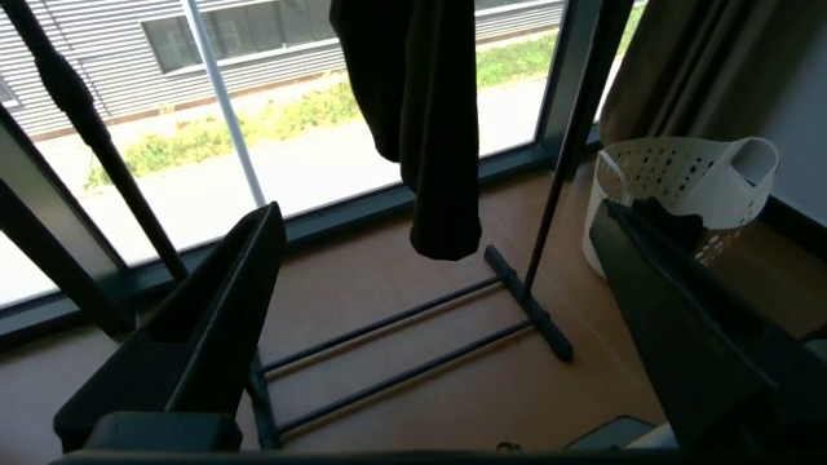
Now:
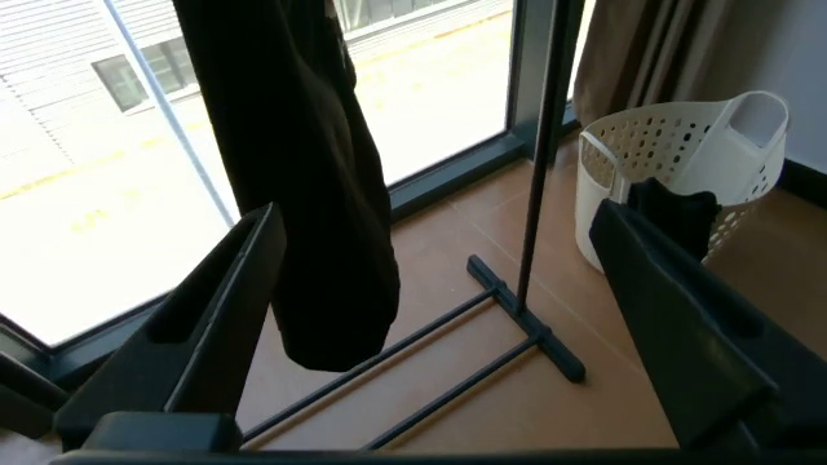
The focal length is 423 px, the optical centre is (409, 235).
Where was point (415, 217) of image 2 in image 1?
hidden
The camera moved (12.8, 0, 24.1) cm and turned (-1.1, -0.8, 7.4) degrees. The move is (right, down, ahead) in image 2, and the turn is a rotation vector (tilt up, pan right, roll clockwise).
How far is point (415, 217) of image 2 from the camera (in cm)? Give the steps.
In image 1: hidden, so can't triangulate
Estimated depth ≈ 132.9 cm
